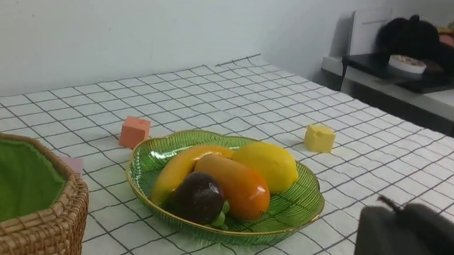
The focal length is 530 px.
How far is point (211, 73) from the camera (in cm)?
123.1
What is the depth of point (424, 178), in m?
0.871
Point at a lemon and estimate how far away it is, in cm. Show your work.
Position in the image: (263, 156)
Edge pixels: (247, 143), (292, 184)
Apparent size = √((292 - 247)² + (184 - 143)²) = 61 px
True size ≈ 7.9 cm
Distance from the camera = focal length × true size / apparent size = 530 × 7.9 / 61 = 68.6 cm
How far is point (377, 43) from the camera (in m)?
1.770
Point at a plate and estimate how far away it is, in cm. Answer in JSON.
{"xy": [297, 205], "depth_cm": 67.9}
